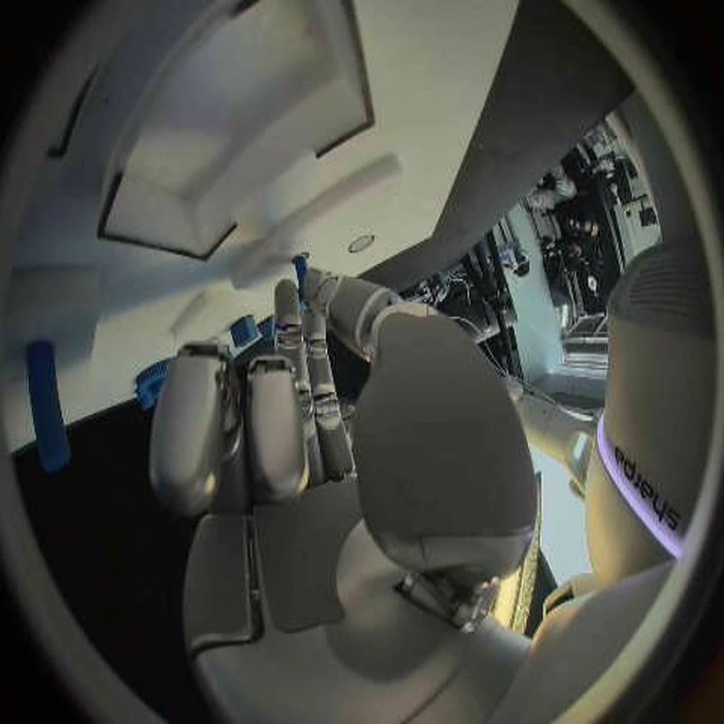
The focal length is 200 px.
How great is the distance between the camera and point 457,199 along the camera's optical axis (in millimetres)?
157

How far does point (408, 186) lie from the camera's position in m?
0.107

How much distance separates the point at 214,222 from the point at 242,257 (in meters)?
0.052

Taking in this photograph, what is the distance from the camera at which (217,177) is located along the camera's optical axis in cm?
3.6

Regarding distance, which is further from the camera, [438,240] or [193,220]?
[438,240]

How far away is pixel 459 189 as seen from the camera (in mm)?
138

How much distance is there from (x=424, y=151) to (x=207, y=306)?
0.507 feet

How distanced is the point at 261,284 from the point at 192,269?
55mm

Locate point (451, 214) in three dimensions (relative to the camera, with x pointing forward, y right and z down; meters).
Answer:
(0.188, 0.106, -0.130)

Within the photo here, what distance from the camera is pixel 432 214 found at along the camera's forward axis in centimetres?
16.3

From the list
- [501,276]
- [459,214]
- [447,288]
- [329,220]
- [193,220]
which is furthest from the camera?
[447,288]

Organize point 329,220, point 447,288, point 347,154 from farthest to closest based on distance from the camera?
point 447,288 > point 329,220 > point 347,154

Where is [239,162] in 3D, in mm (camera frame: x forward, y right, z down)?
(36, -29, -40)

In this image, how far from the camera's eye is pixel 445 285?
4.004 ft

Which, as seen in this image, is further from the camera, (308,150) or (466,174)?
(466,174)

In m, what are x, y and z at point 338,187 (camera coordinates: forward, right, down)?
(0.084, -0.008, -0.067)

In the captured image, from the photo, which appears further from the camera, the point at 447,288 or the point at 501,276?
the point at 447,288

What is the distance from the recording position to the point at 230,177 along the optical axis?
38mm

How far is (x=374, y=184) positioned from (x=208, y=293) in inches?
4.34

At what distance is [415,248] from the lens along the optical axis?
0.838 ft

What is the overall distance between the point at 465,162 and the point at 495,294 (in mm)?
529

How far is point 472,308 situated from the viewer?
130.3 cm

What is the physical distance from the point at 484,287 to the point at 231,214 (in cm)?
66.1
